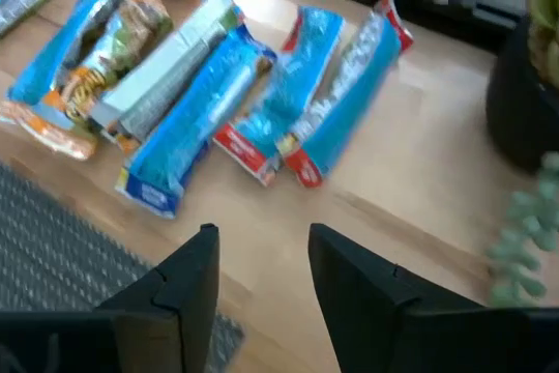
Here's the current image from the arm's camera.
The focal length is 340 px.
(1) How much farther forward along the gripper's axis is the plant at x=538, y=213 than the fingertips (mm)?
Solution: Close to 39 mm.
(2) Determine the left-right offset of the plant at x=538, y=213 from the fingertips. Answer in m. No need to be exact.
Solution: Looks like 0.12 m to the right.
